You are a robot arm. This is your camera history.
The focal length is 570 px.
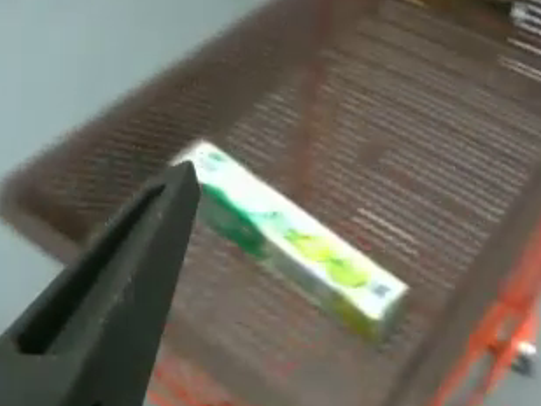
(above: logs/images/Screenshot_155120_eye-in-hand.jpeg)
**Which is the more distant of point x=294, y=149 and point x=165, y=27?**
point x=165, y=27

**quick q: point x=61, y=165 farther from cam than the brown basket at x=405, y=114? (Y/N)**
N

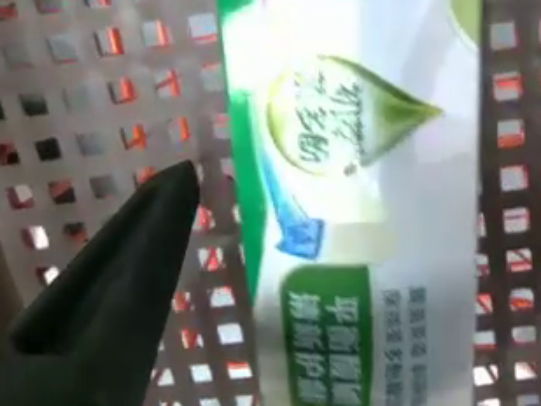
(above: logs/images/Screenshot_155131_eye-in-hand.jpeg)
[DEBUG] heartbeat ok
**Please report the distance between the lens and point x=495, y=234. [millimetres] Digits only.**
148

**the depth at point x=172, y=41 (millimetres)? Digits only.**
147

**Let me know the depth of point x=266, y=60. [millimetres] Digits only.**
103

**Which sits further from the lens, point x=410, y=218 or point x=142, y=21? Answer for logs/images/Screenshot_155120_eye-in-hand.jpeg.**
point x=142, y=21

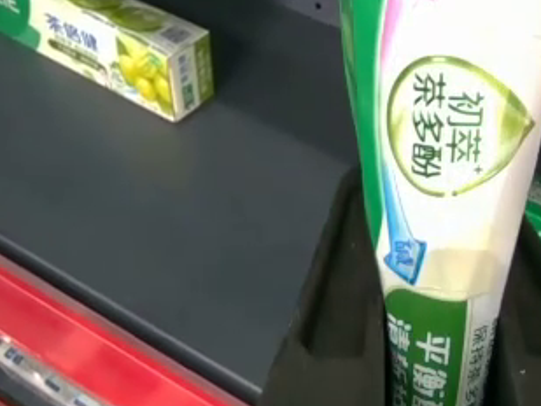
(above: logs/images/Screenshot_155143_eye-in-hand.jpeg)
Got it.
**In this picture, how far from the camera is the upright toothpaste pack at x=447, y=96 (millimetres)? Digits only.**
56

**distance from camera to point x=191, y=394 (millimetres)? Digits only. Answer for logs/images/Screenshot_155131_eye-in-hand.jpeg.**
182

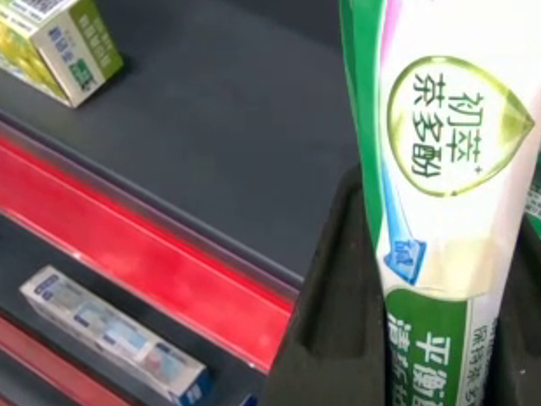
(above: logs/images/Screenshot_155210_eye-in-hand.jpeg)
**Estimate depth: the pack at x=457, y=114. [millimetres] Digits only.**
57

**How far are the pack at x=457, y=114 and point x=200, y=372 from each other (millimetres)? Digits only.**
595

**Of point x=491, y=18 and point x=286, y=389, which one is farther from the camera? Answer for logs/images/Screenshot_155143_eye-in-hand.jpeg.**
point x=286, y=389

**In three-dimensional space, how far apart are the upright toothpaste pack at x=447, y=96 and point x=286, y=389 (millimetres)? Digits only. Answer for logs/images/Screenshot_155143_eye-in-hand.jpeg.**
43

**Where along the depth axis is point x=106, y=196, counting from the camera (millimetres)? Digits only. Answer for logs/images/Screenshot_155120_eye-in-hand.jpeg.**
529

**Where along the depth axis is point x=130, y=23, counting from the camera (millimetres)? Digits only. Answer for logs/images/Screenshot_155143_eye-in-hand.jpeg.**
374

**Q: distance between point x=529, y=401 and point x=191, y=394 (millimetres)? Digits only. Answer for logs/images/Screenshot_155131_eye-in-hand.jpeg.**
104

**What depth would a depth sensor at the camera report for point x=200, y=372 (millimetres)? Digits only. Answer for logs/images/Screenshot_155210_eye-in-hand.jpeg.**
616

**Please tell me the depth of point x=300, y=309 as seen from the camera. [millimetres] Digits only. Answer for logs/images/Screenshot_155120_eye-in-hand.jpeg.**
472

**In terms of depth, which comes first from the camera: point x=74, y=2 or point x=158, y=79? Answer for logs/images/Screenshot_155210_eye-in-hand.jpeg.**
point x=74, y=2

